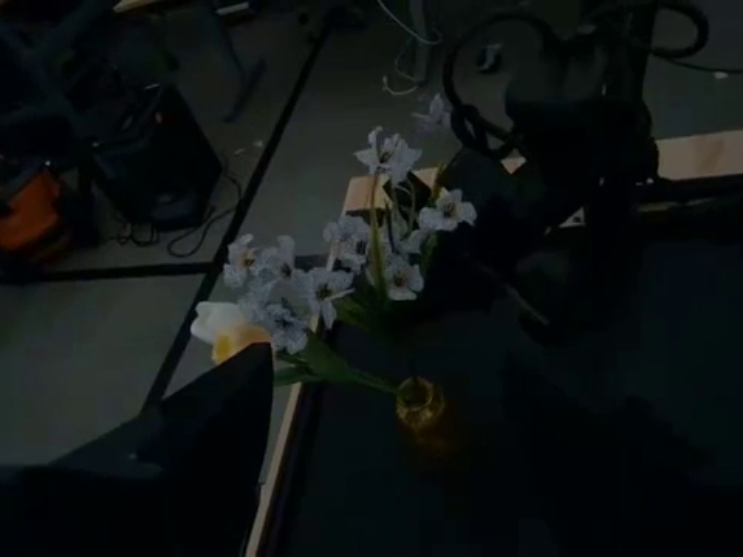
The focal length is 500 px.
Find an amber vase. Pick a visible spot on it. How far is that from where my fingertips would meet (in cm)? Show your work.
Where the fingertips would meet: pixel (394, 370), depth ≈ 11.0 cm
Amber vase: pixel (426, 412), depth ≈ 48.8 cm
Forward = object depth - fingertip depth = 48.8 - 11.0 = 37.8 cm
Right of the fingertips ≈ 6.6 cm
Down from the fingertips ≈ 10.7 cm
Distance = sqrt(forward^2 + right^2 + down^2) = sqrt(37.8^2 + 6.6^2 + 10.7^2) = 39.8 cm
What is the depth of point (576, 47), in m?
0.347
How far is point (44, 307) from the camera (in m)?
2.392
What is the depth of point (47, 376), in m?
2.072
